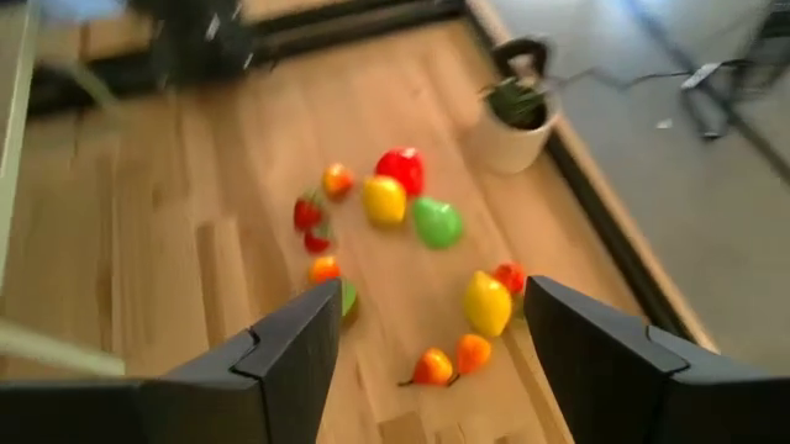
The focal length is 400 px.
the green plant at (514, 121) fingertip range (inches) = 13
